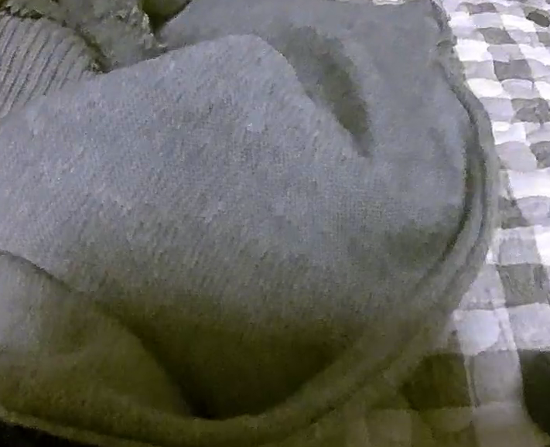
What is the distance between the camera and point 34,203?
111 mm

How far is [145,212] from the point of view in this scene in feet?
0.373

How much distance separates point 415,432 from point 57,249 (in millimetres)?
96

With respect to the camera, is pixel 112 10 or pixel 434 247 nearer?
pixel 434 247

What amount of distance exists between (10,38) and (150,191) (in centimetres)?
7.5

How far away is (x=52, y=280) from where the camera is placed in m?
0.107

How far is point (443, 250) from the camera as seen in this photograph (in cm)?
14.0

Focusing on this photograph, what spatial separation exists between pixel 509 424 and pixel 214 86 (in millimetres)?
112

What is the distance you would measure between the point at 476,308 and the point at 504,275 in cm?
1.6

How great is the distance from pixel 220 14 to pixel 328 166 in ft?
0.350

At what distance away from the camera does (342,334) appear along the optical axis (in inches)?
4.77

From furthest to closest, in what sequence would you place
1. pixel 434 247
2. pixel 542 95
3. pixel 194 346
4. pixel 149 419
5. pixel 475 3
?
pixel 475 3, pixel 542 95, pixel 434 247, pixel 194 346, pixel 149 419

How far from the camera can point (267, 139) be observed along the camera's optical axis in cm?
12.7

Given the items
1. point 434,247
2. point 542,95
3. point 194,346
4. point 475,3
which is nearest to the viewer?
point 194,346

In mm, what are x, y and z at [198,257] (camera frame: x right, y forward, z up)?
(-15, 114, -7)

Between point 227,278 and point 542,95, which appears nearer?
point 227,278

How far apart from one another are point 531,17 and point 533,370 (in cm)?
23.1

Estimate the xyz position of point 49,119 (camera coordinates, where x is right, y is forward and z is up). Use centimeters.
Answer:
(-5.0, 12.0, 2.3)

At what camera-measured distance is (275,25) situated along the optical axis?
7.80 inches

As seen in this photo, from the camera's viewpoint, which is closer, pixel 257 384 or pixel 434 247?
pixel 257 384

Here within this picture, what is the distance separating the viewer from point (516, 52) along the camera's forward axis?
261mm

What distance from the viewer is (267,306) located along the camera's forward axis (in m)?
0.116

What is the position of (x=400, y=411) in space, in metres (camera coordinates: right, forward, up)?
(0.032, 0.141, -0.049)
